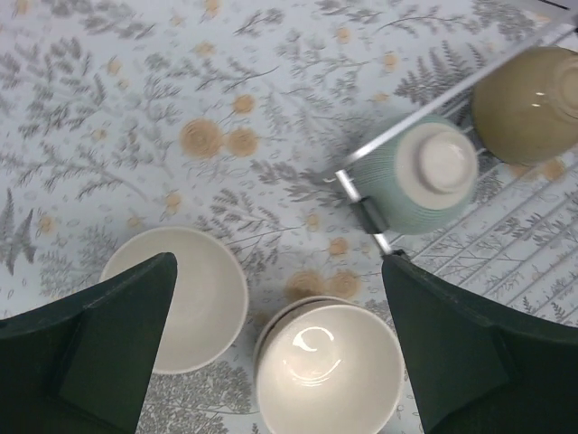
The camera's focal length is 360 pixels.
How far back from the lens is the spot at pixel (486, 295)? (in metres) About 0.38 metres.
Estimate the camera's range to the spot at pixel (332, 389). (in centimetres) About 31 centimetres.
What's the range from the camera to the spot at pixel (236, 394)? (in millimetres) About 341 millimetres.
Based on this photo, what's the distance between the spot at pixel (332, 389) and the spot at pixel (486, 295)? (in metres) About 0.20 metres.
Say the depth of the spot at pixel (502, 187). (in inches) About 15 inches.
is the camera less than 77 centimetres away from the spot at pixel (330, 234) Yes.
